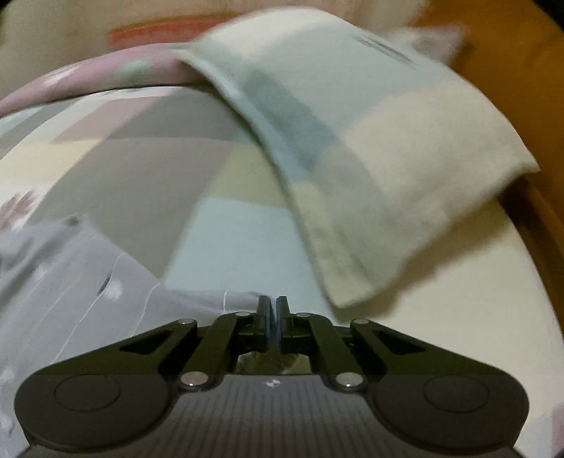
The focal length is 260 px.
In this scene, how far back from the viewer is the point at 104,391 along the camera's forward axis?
4.6 centimetres

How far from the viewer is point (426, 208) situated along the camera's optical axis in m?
0.183

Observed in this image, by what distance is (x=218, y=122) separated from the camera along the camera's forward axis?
37.7 centimetres

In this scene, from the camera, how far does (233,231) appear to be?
238 millimetres

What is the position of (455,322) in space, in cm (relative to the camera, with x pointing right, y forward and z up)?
(16.7, 19.4, -7.5)

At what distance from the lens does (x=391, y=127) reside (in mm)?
194

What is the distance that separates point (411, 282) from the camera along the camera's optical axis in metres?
0.221

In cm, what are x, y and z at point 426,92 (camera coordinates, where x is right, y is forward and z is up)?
(15.0, 19.9, 14.8)

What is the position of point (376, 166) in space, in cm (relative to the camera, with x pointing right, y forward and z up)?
(7.9, 19.0, 5.8)

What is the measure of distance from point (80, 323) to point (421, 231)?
26.8 cm

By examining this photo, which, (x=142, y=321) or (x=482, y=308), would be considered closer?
(x=142, y=321)

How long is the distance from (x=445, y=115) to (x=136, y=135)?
406 millimetres

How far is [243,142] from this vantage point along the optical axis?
0.341 metres

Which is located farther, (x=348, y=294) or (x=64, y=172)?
(x=64, y=172)

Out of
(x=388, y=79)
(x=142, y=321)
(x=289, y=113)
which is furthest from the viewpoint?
(x=289, y=113)

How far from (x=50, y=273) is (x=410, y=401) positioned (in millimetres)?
252

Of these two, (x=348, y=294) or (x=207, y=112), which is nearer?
(x=348, y=294)

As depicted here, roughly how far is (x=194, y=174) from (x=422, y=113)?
248 mm

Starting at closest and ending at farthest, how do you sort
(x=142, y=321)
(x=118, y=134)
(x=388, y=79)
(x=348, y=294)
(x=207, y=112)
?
(x=142, y=321) < (x=348, y=294) < (x=388, y=79) < (x=118, y=134) < (x=207, y=112)

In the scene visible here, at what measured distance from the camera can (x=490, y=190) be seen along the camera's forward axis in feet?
0.658

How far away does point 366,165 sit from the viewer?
0.194 m

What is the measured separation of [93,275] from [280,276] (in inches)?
6.04

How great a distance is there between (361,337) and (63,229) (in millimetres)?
247
